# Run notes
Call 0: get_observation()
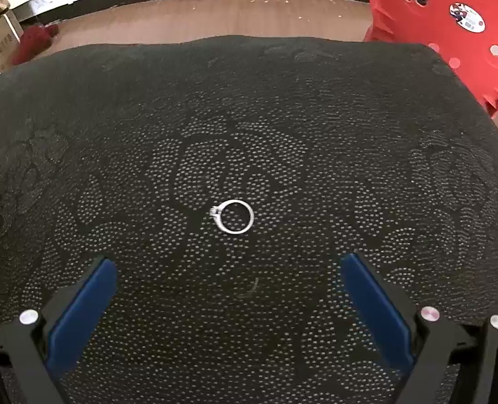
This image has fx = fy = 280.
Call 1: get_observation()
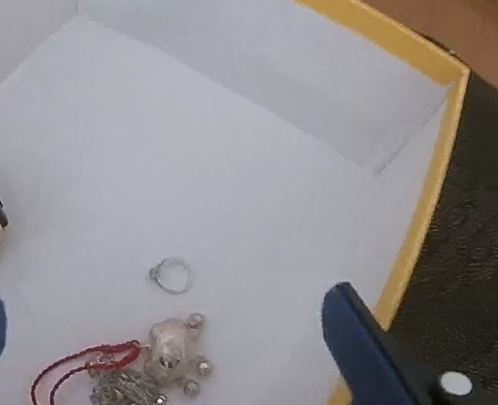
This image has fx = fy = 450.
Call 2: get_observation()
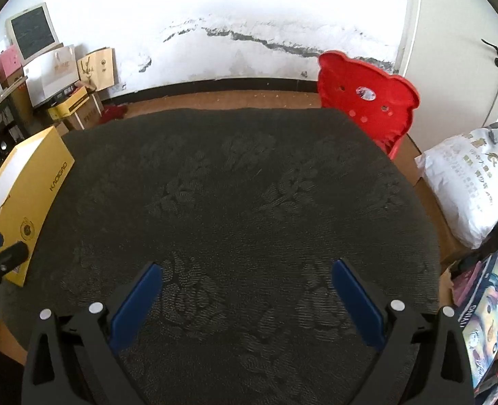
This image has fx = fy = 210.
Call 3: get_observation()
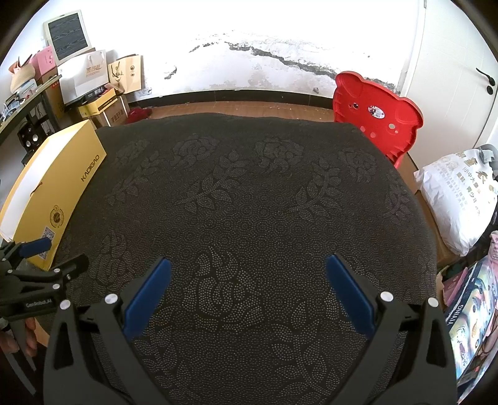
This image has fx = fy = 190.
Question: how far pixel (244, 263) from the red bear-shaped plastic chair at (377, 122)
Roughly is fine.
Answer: 60 centimetres

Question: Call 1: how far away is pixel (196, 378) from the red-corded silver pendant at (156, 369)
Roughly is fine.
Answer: 2 centimetres

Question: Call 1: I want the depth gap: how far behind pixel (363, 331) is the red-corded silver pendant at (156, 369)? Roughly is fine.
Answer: 11 centimetres

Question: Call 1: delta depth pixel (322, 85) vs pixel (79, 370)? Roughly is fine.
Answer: 4 centimetres

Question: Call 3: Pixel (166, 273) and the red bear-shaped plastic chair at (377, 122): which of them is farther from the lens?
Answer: the red bear-shaped plastic chair at (377, 122)

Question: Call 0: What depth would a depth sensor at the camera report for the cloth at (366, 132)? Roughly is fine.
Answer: 17 centimetres

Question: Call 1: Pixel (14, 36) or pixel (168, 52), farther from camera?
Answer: pixel (168, 52)

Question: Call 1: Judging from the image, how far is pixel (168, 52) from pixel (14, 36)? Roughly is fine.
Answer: 10 centimetres

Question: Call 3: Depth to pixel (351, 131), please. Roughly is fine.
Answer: 41 centimetres

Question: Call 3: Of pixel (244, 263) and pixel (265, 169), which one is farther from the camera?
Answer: pixel (265, 169)

